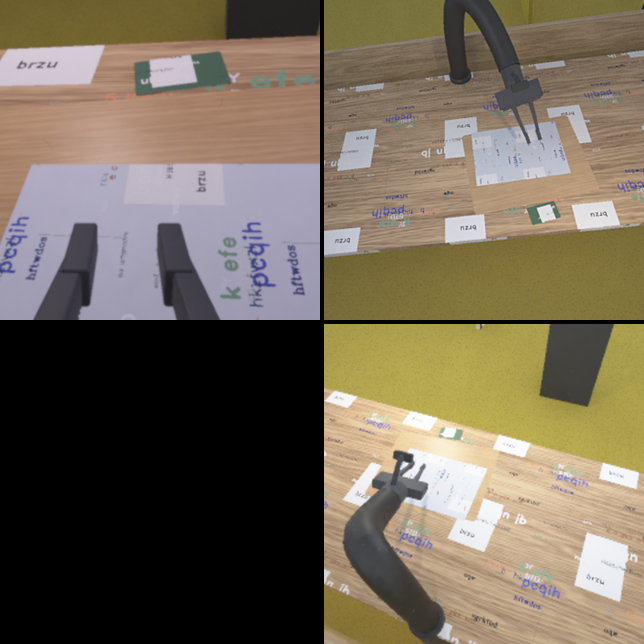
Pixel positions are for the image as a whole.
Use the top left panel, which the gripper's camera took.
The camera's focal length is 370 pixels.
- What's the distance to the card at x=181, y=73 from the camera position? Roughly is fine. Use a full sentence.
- The range from the camera to the card at x=181, y=73 is 34 cm.
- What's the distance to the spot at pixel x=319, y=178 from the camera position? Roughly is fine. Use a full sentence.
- The range from the camera to the spot at pixel x=319, y=178 is 25 cm.
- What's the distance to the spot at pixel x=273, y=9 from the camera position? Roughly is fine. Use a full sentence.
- The range from the camera to the spot at pixel x=273, y=9 is 145 cm.
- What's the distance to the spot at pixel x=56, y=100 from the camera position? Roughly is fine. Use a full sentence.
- The range from the camera to the spot at pixel x=56, y=100 is 34 cm.
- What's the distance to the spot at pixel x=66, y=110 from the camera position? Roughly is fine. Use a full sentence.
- The range from the camera to the spot at pixel x=66, y=110 is 32 cm.
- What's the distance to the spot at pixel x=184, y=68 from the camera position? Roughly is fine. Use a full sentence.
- The range from the camera to the spot at pixel x=184, y=68 is 35 cm.
